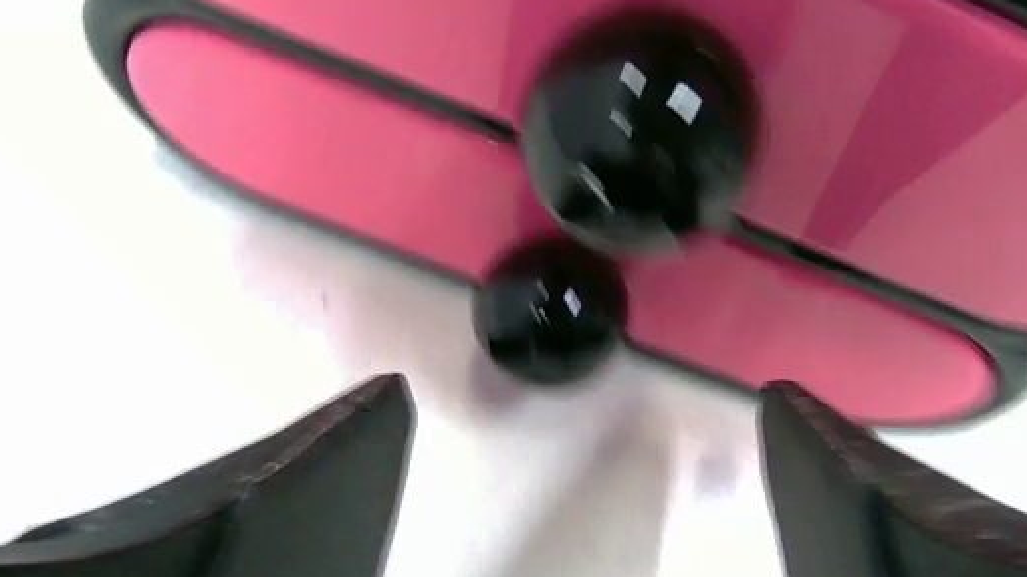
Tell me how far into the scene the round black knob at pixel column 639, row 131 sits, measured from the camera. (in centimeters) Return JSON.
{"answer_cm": 8.8}
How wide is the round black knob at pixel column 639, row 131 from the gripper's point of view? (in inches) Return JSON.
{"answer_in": 1.1}
